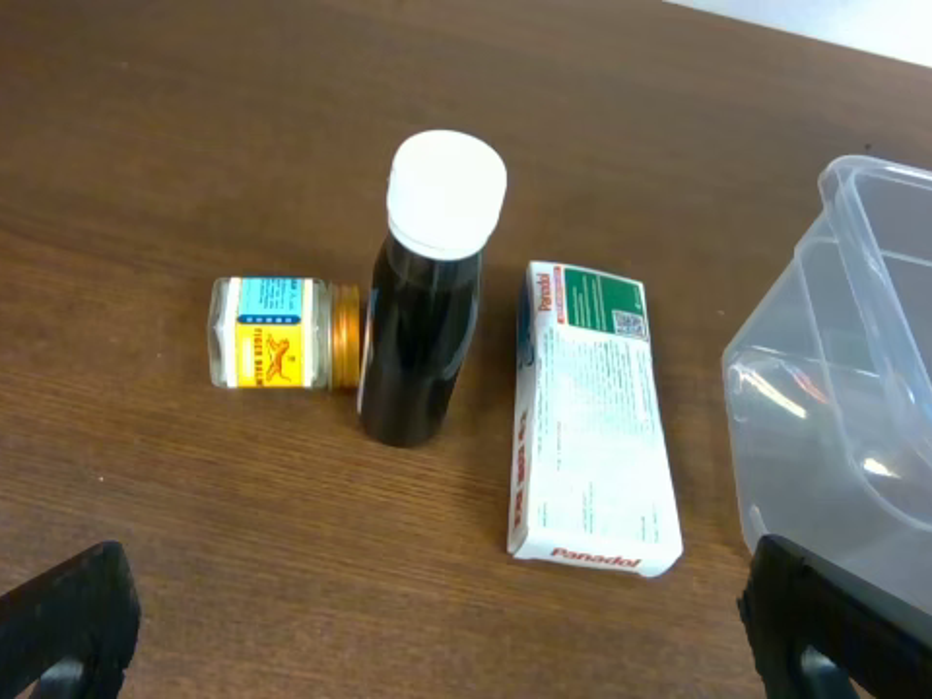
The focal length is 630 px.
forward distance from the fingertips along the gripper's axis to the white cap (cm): 9.2
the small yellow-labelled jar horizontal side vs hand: left
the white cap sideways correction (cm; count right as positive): 0.1
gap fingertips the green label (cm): 18.1
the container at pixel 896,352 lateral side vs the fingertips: right
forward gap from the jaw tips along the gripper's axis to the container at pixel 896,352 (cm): 8.4
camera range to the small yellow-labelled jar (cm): 21.2
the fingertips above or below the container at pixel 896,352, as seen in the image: below
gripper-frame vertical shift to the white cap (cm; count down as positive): -4.0
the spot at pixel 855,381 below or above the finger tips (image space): above
